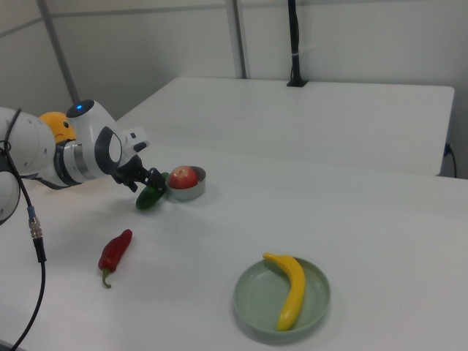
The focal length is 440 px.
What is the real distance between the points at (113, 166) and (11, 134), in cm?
32.2
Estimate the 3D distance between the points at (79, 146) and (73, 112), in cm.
8.3
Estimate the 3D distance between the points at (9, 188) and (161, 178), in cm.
59.9
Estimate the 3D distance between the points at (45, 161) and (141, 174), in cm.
40.6
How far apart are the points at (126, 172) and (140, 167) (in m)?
0.040
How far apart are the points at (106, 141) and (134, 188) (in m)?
0.313
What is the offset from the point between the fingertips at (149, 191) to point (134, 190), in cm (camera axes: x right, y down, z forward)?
-4.4, -0.2, 1.0
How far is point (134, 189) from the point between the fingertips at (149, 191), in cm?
4.5
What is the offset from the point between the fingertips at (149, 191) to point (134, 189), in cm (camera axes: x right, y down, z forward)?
-4.5, -0.4, 0.7
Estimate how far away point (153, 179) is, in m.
1.171
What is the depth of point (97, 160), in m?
0.960
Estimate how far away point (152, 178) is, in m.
1.169
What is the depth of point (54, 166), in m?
0.974
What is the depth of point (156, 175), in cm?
118.1
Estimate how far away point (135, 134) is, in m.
1.119
